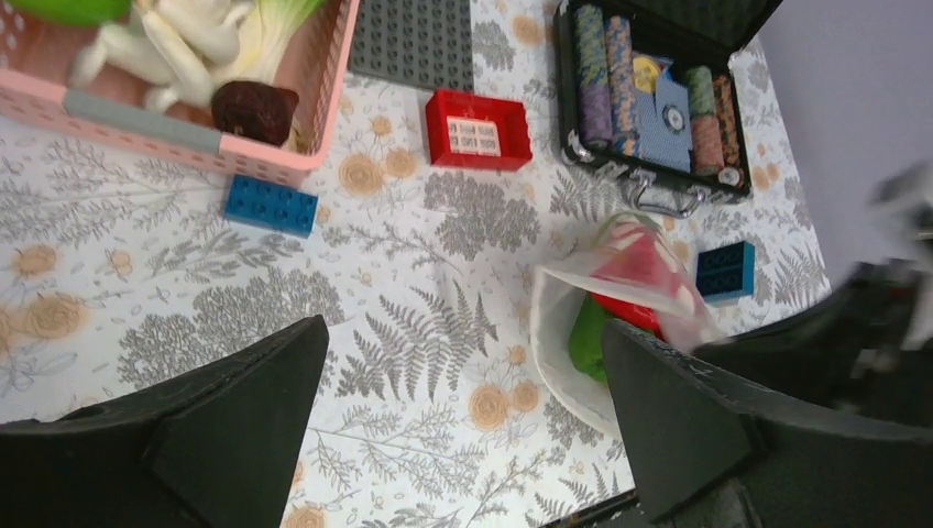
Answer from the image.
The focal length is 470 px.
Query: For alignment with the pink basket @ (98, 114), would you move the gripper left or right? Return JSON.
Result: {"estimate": "left"}
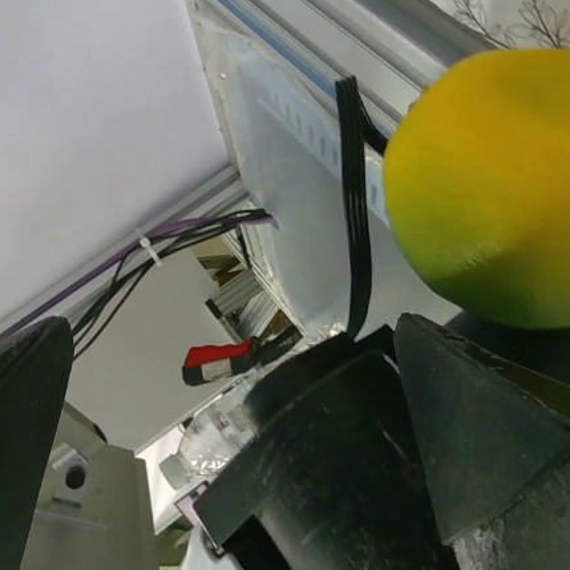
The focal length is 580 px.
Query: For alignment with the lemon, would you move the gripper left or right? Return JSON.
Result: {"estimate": "right"}
